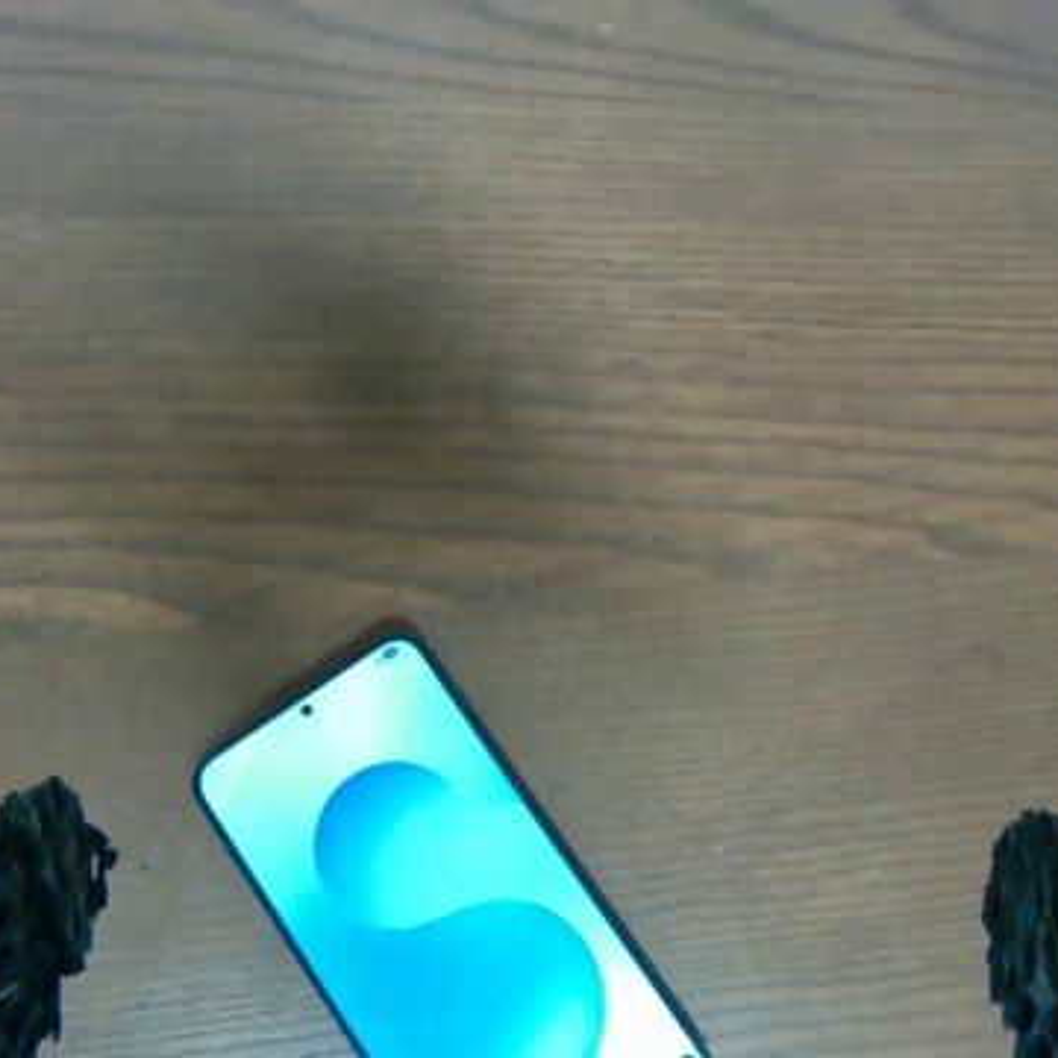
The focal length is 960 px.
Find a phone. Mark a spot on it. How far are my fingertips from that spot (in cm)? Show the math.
Where the fingertips would meet: pixel (533, 868), depth ≈ 9.5 cm
Phone: pixel (454, 930), depth ≈ 26.0 cm
Forward = object depth - fingertip depth = 26.0 - 9.5 = 16.5 cm
Right of the fingertips ≈ -2.3 cm
Down from the fingertips ≈ 7.6 cm
Straight-line distance = √(forward² + right² + down²) = √(16.5² + (-2.3)² + 7.6²) = 18.3 cm
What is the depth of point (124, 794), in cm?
26.5
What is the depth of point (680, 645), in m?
0.304
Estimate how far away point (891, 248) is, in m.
0.364
